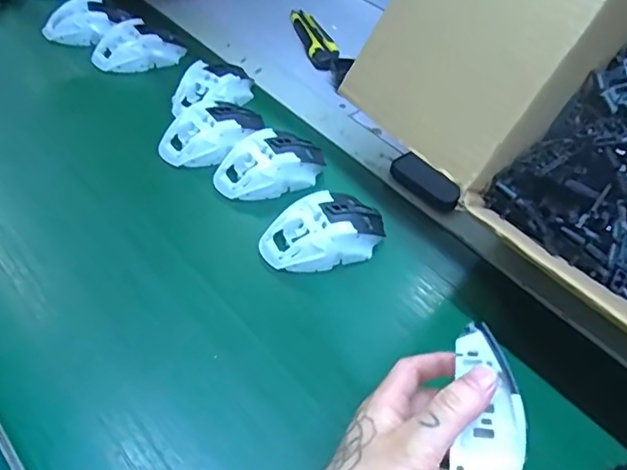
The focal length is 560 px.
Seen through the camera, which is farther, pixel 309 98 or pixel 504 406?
pixel 309 98

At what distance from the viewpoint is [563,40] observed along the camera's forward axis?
0.37 m

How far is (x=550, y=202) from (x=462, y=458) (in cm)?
20.7

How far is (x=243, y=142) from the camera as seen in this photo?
1.827 ft

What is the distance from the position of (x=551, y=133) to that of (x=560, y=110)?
0.066 ft

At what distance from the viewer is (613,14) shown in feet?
1.26

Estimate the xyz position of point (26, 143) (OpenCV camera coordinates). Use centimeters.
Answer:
(-36.8, -11.8, 71.1)

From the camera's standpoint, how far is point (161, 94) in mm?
746

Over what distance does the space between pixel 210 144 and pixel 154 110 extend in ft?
0.86

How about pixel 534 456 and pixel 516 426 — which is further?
pixel 534 456

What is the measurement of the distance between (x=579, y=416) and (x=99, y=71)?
61.1 cm

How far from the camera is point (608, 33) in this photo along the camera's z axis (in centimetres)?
39.3

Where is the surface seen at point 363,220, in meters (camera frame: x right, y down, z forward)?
(0.045, -0.013, 0.510)

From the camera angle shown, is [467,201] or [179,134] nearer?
[467,201]

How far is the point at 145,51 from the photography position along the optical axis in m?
0.67

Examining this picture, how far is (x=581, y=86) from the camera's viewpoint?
433 millimetres

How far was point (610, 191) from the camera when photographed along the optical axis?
41.9 centimetres

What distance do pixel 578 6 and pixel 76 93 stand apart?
57.8 centimetres

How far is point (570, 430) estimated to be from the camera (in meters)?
0.40

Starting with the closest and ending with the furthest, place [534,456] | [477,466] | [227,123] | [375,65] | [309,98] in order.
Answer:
[477,466] → [534,456] → [375,65] → [227,123] → [309,98]

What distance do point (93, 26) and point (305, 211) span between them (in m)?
0.41

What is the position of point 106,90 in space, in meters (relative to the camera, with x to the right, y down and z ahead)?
(-0.264, -0.185, 0.709)

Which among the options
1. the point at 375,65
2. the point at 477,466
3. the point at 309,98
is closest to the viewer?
the point at 477,466
